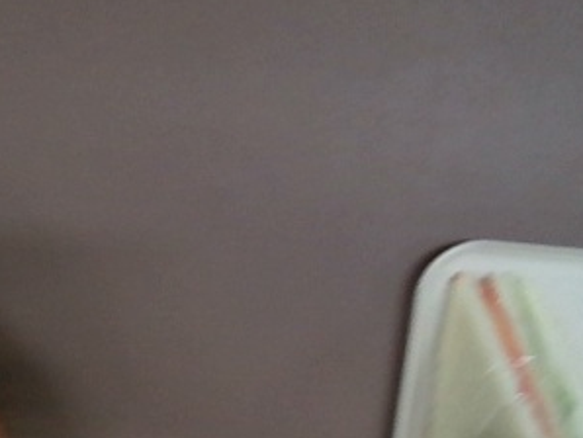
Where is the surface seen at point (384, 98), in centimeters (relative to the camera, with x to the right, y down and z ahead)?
(5.1, -6.8, 45.9)

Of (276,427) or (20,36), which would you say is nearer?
(20,36)

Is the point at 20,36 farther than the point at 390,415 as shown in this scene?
No

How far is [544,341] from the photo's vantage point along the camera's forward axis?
47.7 cm

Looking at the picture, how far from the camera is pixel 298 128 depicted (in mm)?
454

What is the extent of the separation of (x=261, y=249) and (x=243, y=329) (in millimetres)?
50

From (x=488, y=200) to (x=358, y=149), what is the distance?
0.269 feet

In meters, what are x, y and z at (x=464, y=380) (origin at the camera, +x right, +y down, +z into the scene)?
(0.104, 0.099, 0.473)

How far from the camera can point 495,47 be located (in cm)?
46.5

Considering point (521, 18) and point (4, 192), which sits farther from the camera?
point (521, 18)

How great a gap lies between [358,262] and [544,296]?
0.11 metres

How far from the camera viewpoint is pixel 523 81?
1.536 feet

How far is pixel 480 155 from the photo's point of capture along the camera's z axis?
468mm

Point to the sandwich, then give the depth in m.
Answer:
[515,407], 0.478 m

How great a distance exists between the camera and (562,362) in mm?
480

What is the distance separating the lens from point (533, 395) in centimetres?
47.9

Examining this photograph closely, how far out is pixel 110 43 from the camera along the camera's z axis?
1.434 ft

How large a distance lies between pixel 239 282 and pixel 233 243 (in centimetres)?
2.4
